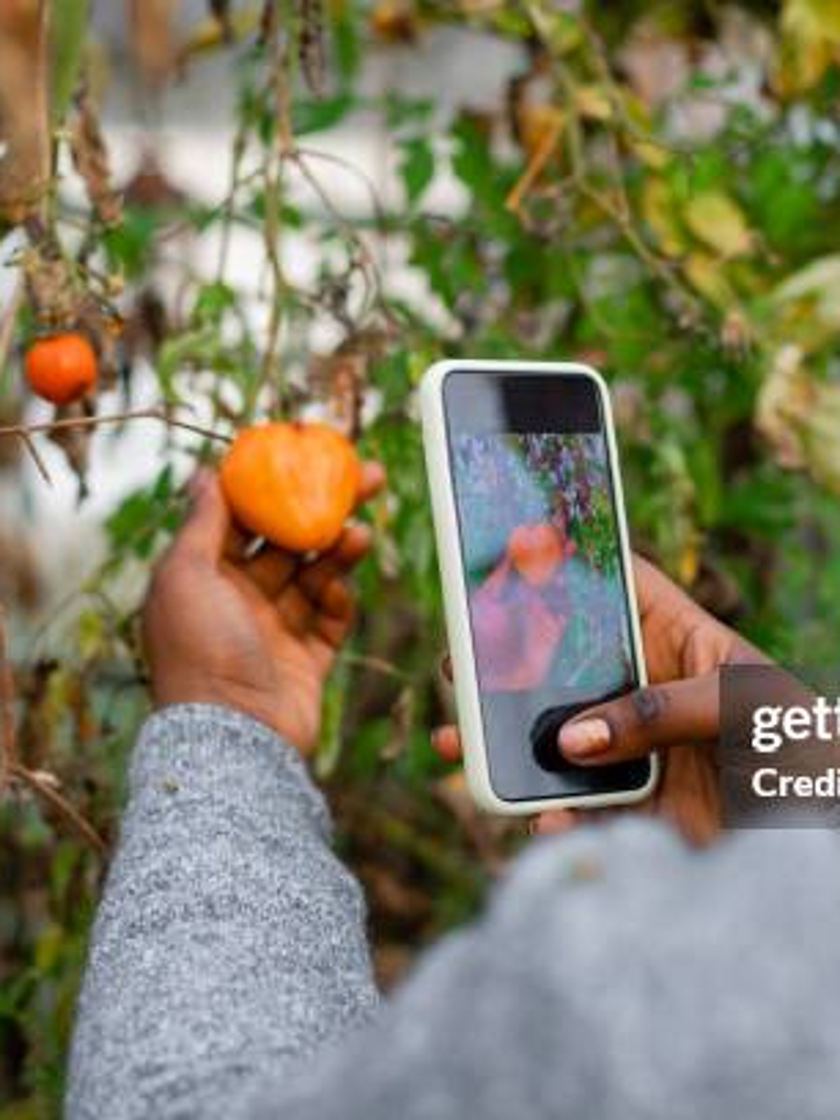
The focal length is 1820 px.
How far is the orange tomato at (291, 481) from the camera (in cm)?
90.3
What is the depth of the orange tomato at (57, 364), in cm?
97.2
